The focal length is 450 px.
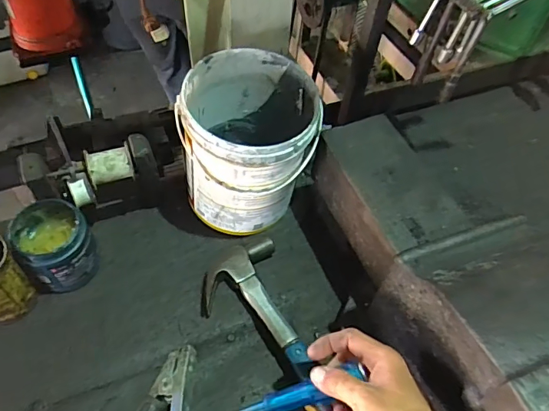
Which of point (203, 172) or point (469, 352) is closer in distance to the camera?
point (469, 352)

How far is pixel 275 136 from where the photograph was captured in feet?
2.27

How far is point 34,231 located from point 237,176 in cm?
29.0

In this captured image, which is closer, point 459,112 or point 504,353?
point 504,353

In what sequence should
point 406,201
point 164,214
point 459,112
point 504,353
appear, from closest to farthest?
point 504,353 → point 406,201 → point 164,214 → point 459,112

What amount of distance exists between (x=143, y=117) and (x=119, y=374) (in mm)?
575

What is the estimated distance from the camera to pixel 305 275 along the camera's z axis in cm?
63.8

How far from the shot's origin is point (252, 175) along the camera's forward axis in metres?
0.55

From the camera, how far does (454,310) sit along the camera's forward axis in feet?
1.19

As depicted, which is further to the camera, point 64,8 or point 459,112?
point 459,112

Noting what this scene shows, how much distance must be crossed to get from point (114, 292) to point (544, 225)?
25.45 inches

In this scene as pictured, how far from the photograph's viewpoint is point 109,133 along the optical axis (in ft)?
2.96

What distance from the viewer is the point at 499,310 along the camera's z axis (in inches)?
13.79

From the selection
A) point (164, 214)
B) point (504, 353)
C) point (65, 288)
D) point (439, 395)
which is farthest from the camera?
point (164, 214)

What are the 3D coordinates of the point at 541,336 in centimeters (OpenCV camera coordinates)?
(18.7, 9.2, 33.1)

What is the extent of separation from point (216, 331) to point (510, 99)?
2.356 ft

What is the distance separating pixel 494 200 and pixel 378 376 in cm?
45.3

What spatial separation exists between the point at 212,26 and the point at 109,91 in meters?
1.40

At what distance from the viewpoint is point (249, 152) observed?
0.51 m

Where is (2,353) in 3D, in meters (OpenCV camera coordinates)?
(-0.343, 0.187, 0.543)

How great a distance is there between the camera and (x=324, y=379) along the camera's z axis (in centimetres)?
41.7

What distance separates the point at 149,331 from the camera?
574 millimetres

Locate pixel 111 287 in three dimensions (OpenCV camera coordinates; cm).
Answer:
(-22.4, 11.3, 60.3)
